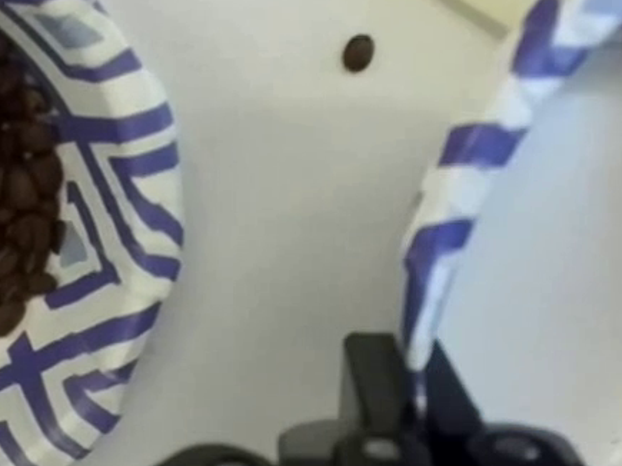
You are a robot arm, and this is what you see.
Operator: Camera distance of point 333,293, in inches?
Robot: Point 333,293 sits about 10.6in away.
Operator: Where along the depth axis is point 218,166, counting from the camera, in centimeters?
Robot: Its depth is about 25.5cm.
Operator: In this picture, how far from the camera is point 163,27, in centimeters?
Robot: 24.3cm.
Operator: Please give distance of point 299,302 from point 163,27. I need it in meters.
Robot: 0.077m
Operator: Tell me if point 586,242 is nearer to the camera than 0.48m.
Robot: Yes.
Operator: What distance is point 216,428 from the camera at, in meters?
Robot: Around 0.274m.
